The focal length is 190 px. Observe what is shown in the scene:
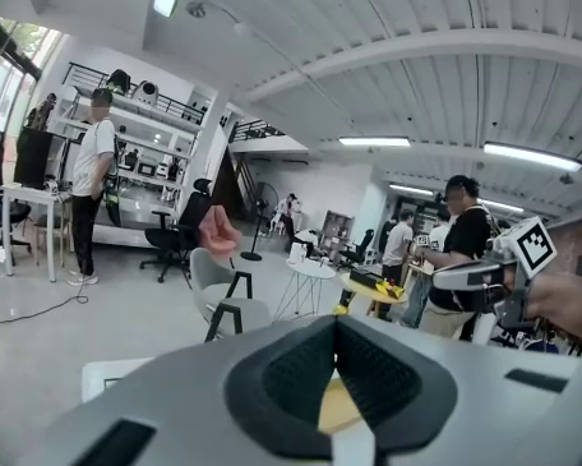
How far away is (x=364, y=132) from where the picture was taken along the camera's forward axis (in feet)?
10.23

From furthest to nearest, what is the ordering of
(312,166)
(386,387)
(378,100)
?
(312,166)
(378,100)
(386,387)

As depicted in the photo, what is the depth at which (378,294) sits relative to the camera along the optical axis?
1353mm

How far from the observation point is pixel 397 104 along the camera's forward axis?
1.96 m

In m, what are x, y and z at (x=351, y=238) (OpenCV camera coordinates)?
(1.471, 0.135, 4.539)

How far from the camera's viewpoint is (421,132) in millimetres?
2318

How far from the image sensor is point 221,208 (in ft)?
9.75

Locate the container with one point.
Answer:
(336, 406)

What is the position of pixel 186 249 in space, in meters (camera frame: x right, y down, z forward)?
(-1.219, 0.199, 2.208)

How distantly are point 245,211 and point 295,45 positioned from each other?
509.0 centimetres

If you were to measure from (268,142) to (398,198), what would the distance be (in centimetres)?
408.3

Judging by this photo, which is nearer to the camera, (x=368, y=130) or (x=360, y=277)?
(x=360, y=277)

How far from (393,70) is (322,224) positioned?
3837mm

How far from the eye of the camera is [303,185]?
209.79 inches

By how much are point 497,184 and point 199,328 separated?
5.45m

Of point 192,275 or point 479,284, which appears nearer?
point 479,284

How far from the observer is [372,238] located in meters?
3.98

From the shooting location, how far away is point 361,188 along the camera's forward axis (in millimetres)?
4442
